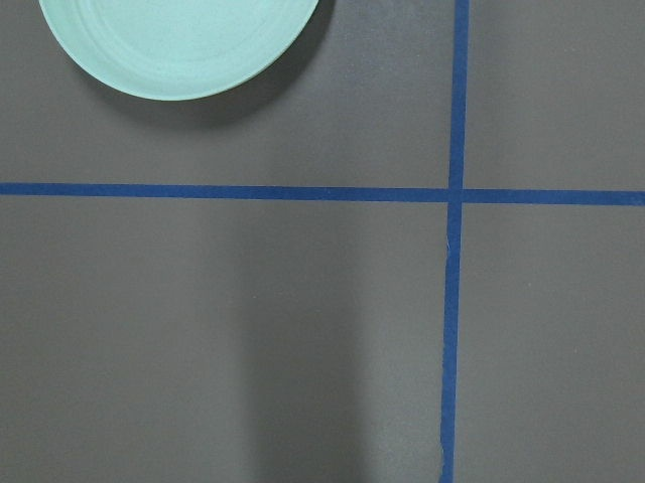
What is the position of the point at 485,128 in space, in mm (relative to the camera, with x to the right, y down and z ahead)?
(118, -81, 337)

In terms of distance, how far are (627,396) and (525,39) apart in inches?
10.46

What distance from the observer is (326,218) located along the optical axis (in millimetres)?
353

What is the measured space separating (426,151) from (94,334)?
0.302 metres

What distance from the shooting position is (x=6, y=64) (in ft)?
1.259

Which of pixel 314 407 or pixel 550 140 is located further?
pixel 314 407

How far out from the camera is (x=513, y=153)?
1.100 feet

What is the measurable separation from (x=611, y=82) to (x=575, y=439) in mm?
257

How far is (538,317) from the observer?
1.102 ft

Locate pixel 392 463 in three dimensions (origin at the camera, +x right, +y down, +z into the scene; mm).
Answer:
(53, 170, 351)

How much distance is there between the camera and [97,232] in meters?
0.377

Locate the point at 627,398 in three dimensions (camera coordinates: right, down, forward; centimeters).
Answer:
(21.7, 11.4, 33.0)

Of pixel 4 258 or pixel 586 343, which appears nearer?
pixel 586 343

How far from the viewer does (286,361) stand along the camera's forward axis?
360 mm

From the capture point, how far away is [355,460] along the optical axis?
355 millimetres

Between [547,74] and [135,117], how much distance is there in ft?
1.027

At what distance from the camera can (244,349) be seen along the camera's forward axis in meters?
0.364

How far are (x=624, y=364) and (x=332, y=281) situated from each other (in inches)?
8.53

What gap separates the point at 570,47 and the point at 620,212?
122 mm

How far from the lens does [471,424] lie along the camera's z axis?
1.127 ft
